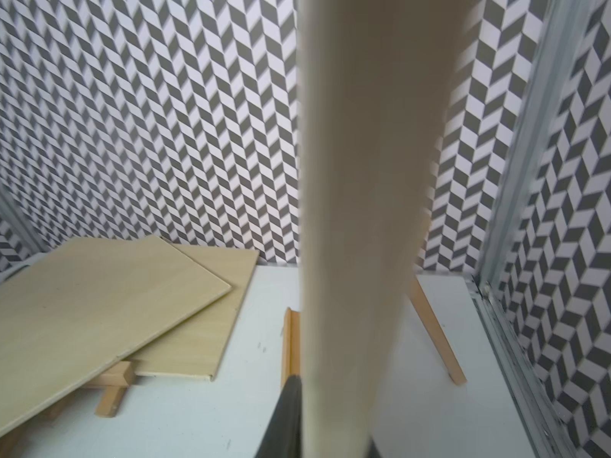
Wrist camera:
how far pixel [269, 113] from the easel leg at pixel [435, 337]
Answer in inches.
16.4 in
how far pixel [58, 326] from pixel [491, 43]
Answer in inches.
28.2 in
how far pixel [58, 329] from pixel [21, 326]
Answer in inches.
2.6 in
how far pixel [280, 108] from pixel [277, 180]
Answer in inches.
4.7 in
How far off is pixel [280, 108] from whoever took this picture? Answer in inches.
16.9 in
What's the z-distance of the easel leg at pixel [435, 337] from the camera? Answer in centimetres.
38.0 cm
